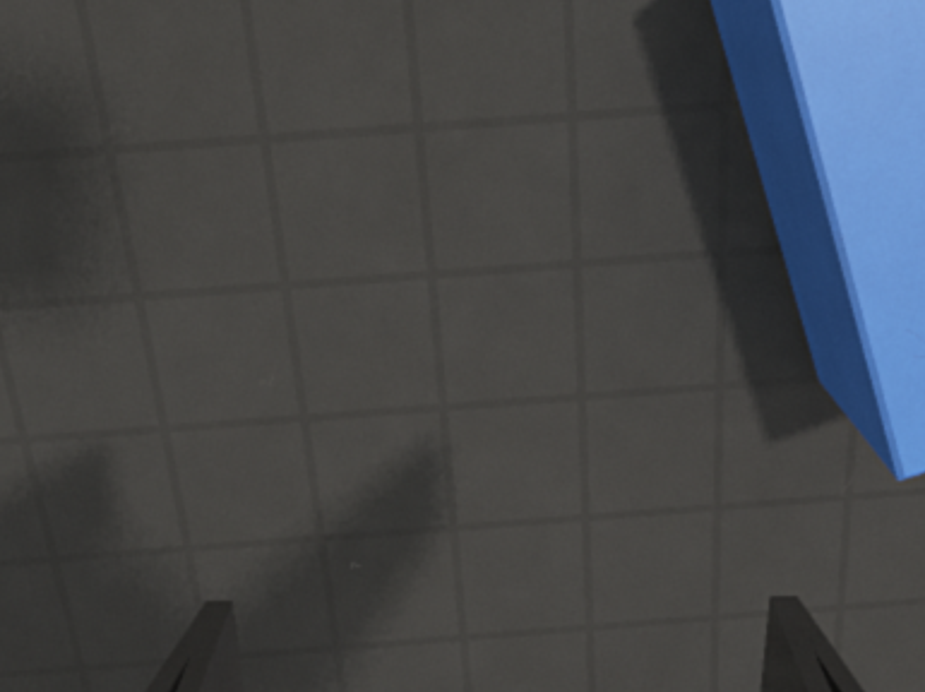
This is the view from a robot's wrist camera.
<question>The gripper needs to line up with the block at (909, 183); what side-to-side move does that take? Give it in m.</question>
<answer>right by 0.073 m</answer>
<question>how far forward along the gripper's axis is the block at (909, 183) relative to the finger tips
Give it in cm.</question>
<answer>roughly 8.6 cm</answer>
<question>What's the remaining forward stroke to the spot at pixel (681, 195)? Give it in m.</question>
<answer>roughly 0.138 m</answer>
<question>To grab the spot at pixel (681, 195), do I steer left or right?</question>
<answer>right</answer>
